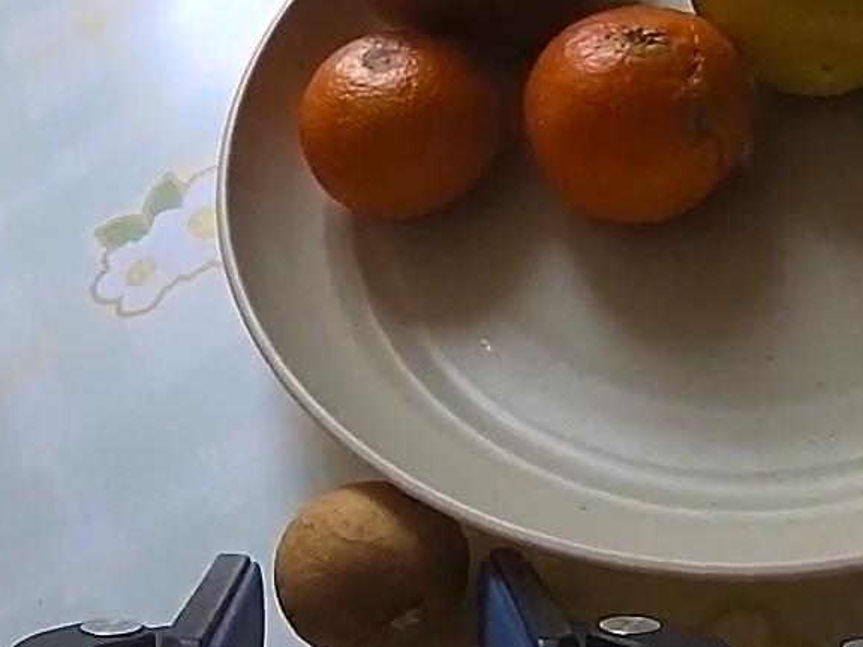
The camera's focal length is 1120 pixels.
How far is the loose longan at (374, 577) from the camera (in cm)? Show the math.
Physical span ≈ 2.3 cm
Opposite edges: (344, 485), (396, 641)
Apparent span = √((396 - 344)² + (641 - 485)²) = 164 px
Distance = focal length · physical span / apparent span = 1120 · 2.3 / 164 = 15.7 cm
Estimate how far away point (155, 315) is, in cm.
23.3
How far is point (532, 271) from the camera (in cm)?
20.2
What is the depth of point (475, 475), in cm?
16.4
